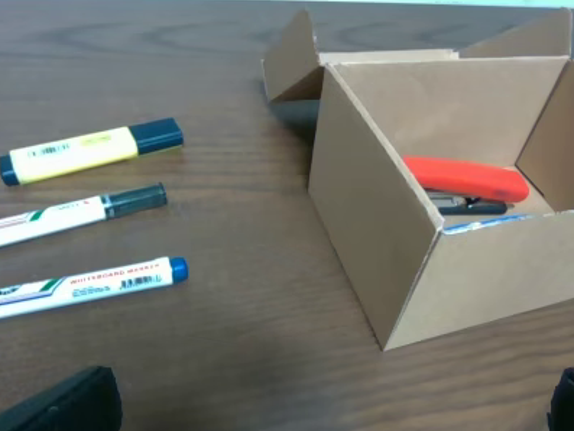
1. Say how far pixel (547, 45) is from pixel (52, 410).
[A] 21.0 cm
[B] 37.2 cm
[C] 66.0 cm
[B] 37.2 cm
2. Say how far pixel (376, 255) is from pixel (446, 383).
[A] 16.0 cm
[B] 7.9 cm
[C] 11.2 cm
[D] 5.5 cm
[B] 7.9 cm
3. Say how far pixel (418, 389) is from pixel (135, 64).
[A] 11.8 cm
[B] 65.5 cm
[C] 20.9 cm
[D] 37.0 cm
[D] 37.0 cm
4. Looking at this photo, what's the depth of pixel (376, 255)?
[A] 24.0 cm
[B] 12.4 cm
[A] 24.0 cm
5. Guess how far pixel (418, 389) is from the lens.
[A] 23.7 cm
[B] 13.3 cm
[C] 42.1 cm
[A] 23.7 cm
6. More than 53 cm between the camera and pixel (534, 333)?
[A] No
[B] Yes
[A] No
